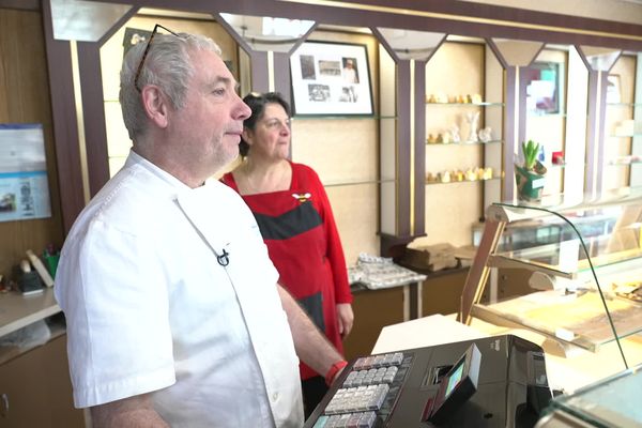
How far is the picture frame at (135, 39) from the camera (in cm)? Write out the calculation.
Edges: (124, 33), (151, 32)
Physical span ~ 13.6 cm
Apparent span = sqrt((151 - 124)**2 + (33 - 32)**2) = 27 px
Focal length ~ 520 px
Distance from the camera = focal length * physical span / apparent span = 520 * 13.6 / 27 = 261.9 cm
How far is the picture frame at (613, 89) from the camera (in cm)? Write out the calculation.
Edges: (614, 74), (614, 104)
Physical span ~ 25.3 cm
Apparent span = 104 - 74 = 30 px
Distance from the camera = focal length * physical span / apparent span = 520 * 25.3 / 30 = 438.5 cm
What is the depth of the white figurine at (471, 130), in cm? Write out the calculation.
Edges: (471, 112), (469, 142)
Physical span ~ 21.7 cm
Apparent span = sqrt((471 - 469)**2 + (142 - 112)**2) = 30 px
Distance from the camera = focal length * physical span / apparent span = 520 * 21.7 / 30 = 376.1 cm
